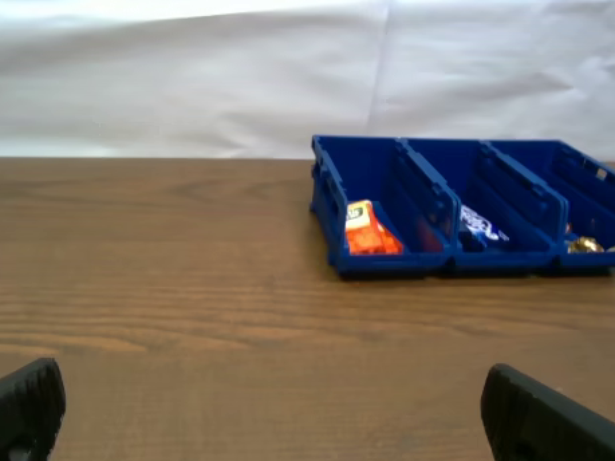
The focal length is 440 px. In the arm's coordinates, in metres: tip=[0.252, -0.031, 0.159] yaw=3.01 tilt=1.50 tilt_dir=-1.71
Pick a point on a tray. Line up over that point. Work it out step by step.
Tray: pixel (407, 266)
Where the gripper would land: below the image
Offset right in the image ≈ 0.118 m
Offset up in the image ≈ 0.247 m
Image right, in the arm's axes = (cos(yaw), sin(yaw)) = (cos(3.01), sin(3.01)) = (-0.991, 0.131)
Image up, in the arm's axes = (-sin(yaw), cos(yaw)) = (-0.131, -0.991)
Move = offset right × image right + offset up × image up = 0.118 × (-0.991, 0.131) + 0.247 × (-0.131, -0.991) = (-0.149, -0.229) m
Target = tip + move = (0.252, -0.031) + (-0.149, -0.229) = (0.103, -0.260) m
Distance to move = √((-0.149)² + (-0.229)²) = 0.273 m
Already lined up (within 0.02 m)? 0.273 ≥ 0.02, so no
